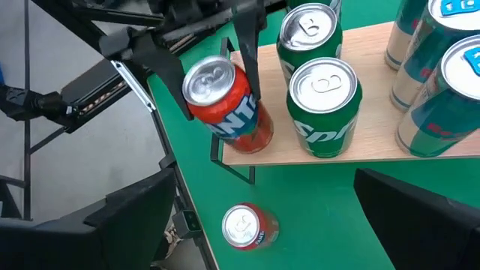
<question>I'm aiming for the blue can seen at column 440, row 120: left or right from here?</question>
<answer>right</answer>
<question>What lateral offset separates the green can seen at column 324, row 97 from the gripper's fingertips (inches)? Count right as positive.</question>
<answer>2.3</answer>
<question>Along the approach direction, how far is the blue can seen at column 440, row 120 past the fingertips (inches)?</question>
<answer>3.4</answer>
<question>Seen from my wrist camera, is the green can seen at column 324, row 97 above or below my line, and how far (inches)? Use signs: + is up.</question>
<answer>0.6</answer>
